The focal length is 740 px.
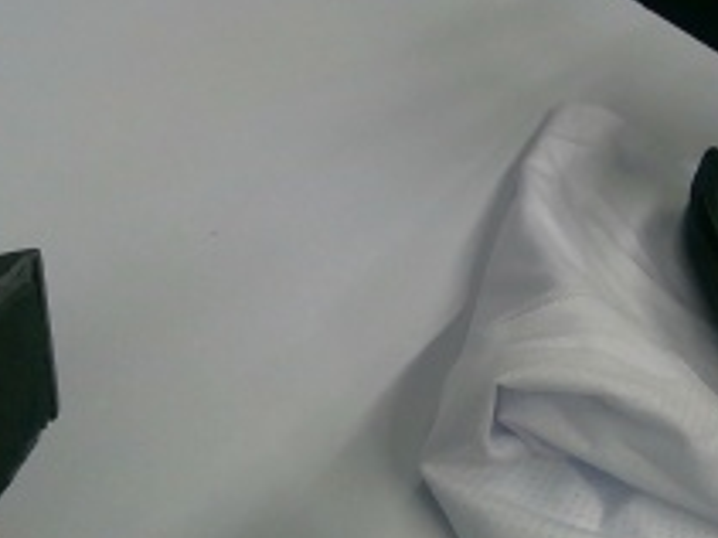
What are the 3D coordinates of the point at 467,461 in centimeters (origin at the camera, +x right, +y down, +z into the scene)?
(2.5, 4.3, 17.1)

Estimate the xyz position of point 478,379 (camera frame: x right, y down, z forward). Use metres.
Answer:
(0.027, 0.025, 0.170)

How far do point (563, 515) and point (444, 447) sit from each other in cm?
3.0

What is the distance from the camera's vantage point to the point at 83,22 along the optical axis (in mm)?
247

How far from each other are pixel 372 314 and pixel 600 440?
0.070 meters

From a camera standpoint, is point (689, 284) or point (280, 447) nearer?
point (280, 447)

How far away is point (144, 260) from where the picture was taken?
0.626 feet

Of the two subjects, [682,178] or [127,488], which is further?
[682,178]

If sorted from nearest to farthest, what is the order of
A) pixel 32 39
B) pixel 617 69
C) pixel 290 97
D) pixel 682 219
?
pixel 32 39, pixel 290 97, pixel 682 219, pixel 617 69

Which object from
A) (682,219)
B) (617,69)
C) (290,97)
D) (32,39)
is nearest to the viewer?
(32,39)

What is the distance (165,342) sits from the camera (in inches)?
6.98

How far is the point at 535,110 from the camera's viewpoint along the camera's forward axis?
1.070 feet

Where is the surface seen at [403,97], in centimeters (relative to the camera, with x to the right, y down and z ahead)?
(1.8, -6.9, 29.2)

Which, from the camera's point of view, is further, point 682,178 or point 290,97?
point 682,178

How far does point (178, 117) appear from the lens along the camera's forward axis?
0.766 ft

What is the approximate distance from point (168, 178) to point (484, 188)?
11.7 centimetres

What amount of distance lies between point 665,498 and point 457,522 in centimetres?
4.7

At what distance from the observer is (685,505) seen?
0.169 meters

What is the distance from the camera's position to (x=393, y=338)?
206 mm

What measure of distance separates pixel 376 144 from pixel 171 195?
0.277ft

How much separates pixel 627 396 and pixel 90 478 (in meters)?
0.114

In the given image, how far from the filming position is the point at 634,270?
0.888 ft

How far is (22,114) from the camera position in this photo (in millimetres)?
208
